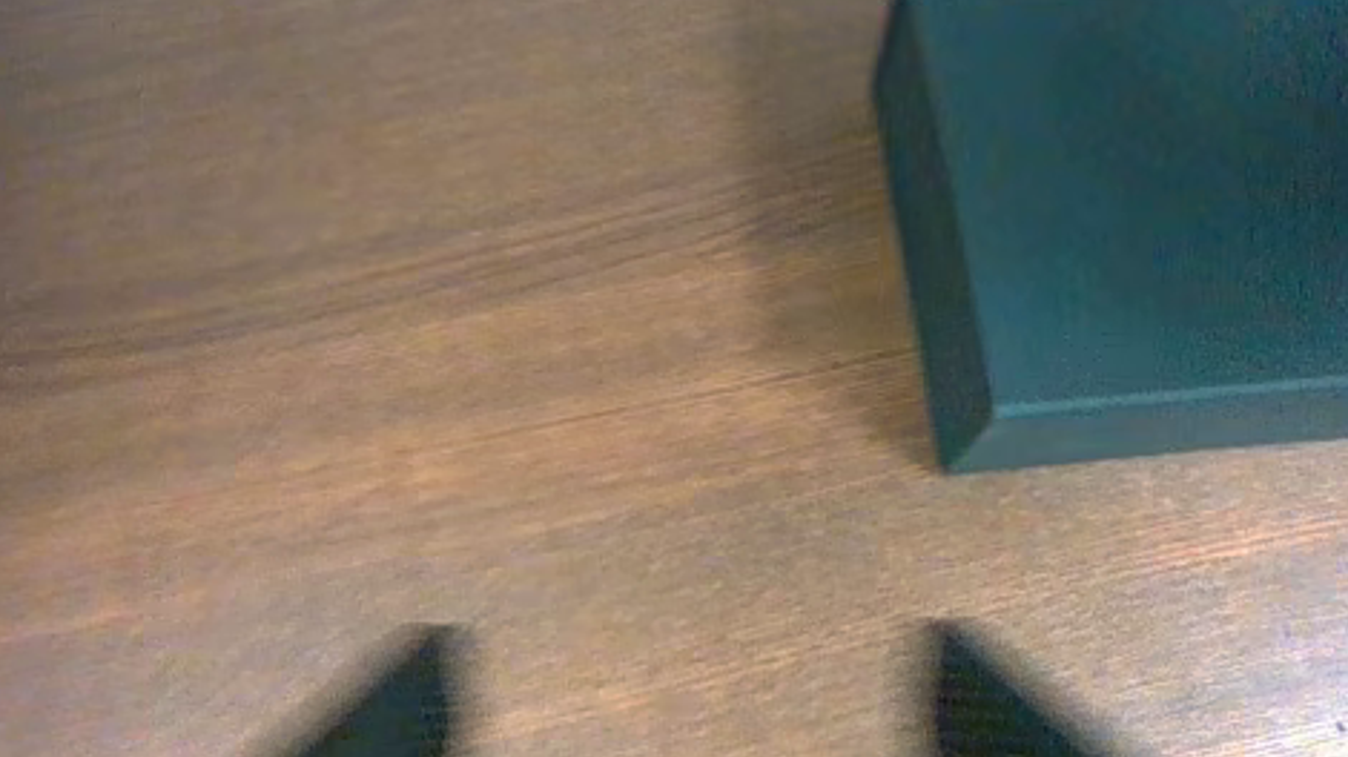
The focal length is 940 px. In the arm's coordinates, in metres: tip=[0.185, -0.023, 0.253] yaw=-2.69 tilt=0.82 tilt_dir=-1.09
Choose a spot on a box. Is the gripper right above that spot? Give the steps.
Box: pixel (1240, 239)
Spot straight below the gripper: (711, 684)
Error right in the image ≈ 0.174 m
Error up in the image ≈ 0.139 m
Image right, in the arm's axes = (cos(yaw), sin(yaw)) = (cos(-2.69), sin(-2.69)) = (-0.900, -0.436)
Image up, in the arm's axes = (-sin(yaw), cos(yaw)) = (0.436, -0.900)
Move = error right × image right + error up × image up = 0.174 × (-0.900, -0.436) + 0.139 × (0.436, -0.900) = (-0.096, -0.201) m
New position = tip + move = (0.185, -0.023) + (-0.096, -0.201) = (0.089, -0.224) m
Distance to move = √((-0.096)² + (-0.201)²) = 0.223 m
Lined up (within 0.02 m)? 0.223 ≥ 0.02, so no
